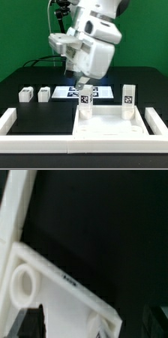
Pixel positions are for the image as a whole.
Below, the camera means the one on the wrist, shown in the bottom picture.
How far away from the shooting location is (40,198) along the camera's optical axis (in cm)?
19.0

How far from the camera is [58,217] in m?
0.19

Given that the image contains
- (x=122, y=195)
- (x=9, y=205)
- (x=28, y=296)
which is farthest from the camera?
(x=122, y=195)

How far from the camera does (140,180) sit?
206 mm

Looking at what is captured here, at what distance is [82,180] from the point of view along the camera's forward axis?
7.72 inches

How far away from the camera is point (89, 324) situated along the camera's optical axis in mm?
182

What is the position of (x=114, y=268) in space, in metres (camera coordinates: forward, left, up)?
(0.203, -0.050, -0.015)

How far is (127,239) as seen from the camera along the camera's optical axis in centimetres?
20.5

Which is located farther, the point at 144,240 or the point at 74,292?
the point at 144,240

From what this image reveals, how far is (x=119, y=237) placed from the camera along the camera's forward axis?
0.20 m

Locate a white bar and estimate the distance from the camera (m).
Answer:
[19,207], 0.161 m

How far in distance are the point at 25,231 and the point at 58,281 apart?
75 mm

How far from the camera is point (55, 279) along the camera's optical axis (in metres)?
0.17

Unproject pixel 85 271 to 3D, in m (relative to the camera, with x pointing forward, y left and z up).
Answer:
(0.198, -0.001, -0.018)

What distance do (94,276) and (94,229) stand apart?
45mm

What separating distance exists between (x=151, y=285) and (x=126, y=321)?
0.190 ft

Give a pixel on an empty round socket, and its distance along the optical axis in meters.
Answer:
(22, 284), 0.184 meters

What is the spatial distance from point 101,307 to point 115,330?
0.03 m
